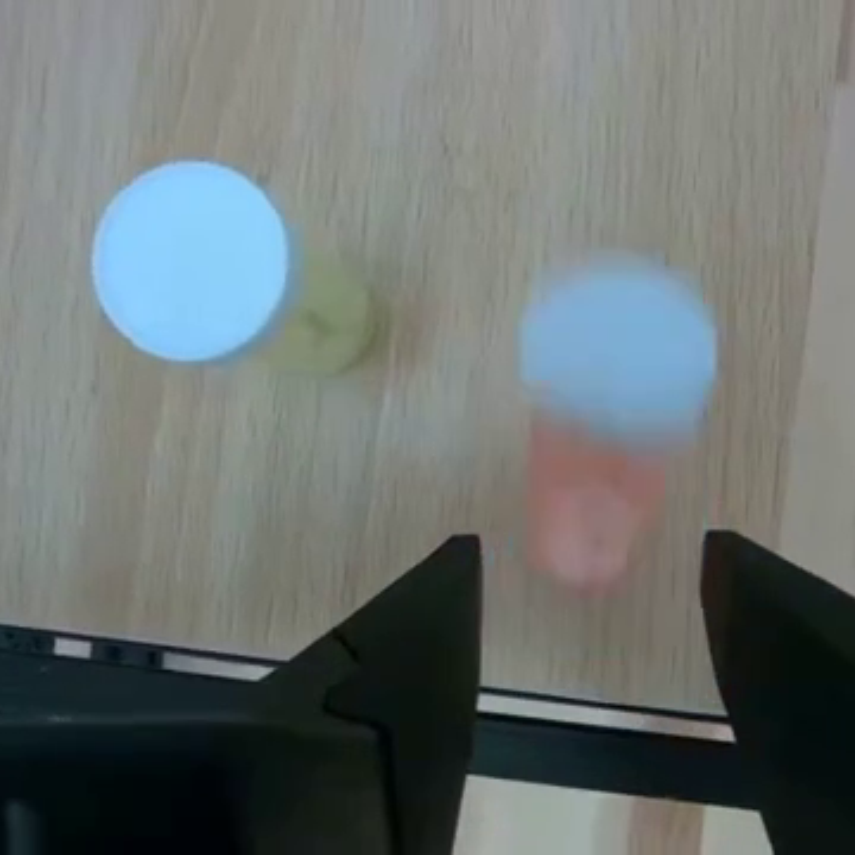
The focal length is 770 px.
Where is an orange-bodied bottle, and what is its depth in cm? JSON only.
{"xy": [592, 452], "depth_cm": 15.9}
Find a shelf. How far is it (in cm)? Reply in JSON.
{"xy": [419, 286], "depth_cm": 16.0}
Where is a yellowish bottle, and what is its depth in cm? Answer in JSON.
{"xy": [229, 274], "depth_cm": 10.0}
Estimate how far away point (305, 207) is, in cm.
16.0
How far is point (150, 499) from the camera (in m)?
0.16
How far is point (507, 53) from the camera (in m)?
0.16
